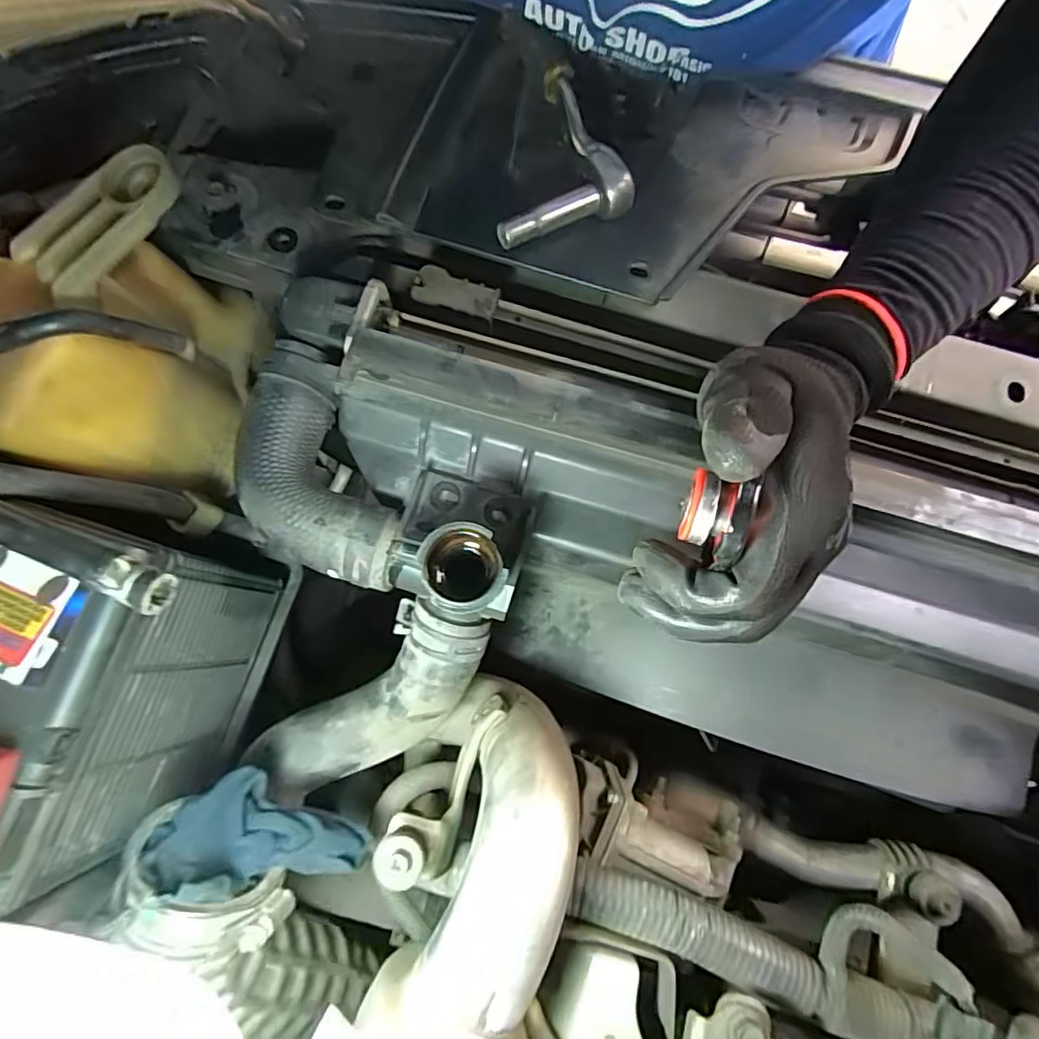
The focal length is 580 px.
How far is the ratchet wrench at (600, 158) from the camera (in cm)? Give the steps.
Edge pixels: (565, 67), (504, 249)
Real size across the line of sight ≈ 11.8 cm
Size in pixels = √((565 - 504)² + (249 - 67)²) = 192 px
Depth = focal length × real size / size in pixels = 580 × 11.8 / 192 = 35.6 cm
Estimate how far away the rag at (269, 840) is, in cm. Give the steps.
Edge pixels: (140, 861), (365, 828)
Real size across the line of sight ≈ 10.5 cm
Size in pixels = √((365 - 140)² + (861 - 828)²) = 227 px
Depth = focal length × real size / size in pixels = 580 × 10.5 / 227 = 26.8 cm
